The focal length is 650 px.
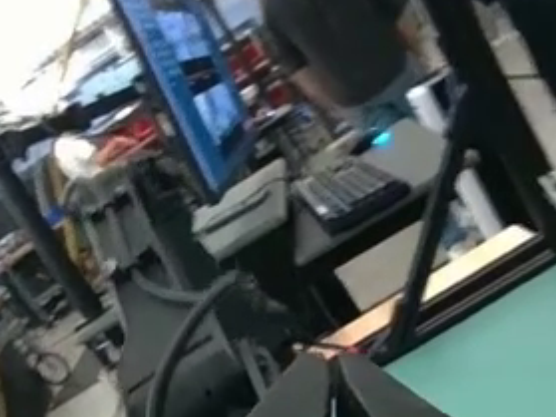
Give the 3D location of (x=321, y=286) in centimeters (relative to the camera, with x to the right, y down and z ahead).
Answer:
(8.4, 15.1, 123.6)

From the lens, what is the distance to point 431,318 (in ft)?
2.592

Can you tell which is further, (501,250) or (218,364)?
(501,250)

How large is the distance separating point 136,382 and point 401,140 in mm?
1296

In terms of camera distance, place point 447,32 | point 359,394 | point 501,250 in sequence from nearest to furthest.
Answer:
point 359,394
point 447,32
point 501,250

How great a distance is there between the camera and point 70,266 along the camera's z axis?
4.265 ft

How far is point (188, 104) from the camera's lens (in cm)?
114.4

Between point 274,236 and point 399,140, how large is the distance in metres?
0.502

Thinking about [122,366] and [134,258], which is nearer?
[122,366]

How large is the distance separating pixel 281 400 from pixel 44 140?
4.326ft

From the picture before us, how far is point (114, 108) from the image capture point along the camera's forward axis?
141.0 cm

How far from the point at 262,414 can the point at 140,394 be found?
0.862ft

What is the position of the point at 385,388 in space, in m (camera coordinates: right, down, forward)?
(0.015, 0.025, 0.087)

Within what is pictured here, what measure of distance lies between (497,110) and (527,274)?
197mm

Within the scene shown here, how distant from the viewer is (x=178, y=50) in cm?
124.5

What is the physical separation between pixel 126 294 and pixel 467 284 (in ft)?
1.807

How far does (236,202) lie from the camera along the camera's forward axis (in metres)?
1.474

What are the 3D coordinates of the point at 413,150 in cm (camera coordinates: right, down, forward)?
(28.5, -11.9, 138.1)

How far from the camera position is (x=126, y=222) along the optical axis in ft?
1.381

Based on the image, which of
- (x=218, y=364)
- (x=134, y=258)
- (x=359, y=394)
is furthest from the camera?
(x=134, y=258)

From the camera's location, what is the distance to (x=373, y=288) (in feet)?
4.187

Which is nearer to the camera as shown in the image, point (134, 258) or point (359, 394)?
point (359, 394)

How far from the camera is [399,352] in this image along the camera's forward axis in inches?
30.61
